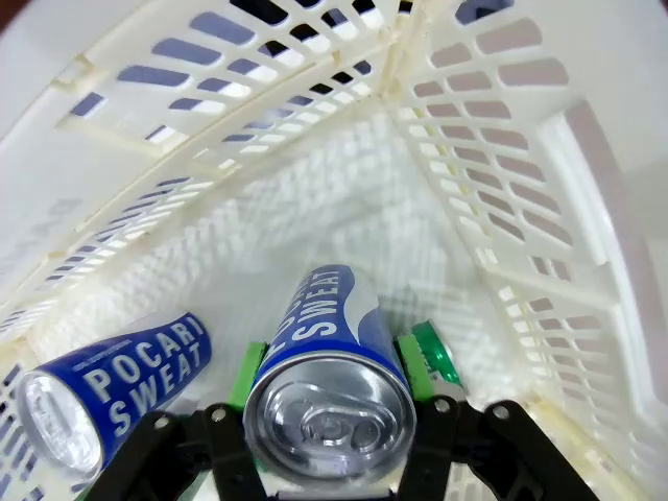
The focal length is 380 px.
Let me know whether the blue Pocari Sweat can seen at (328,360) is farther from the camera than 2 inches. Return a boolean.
true
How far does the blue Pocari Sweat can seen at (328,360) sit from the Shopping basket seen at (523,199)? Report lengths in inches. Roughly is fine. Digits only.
4
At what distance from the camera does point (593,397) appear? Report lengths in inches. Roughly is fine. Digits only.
5
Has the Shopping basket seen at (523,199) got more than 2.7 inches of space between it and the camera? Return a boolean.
true
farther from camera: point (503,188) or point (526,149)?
point (503,188)
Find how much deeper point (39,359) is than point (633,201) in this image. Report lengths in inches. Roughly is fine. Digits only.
7
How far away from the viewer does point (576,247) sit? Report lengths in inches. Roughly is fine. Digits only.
4
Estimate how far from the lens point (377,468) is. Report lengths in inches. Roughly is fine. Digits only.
4
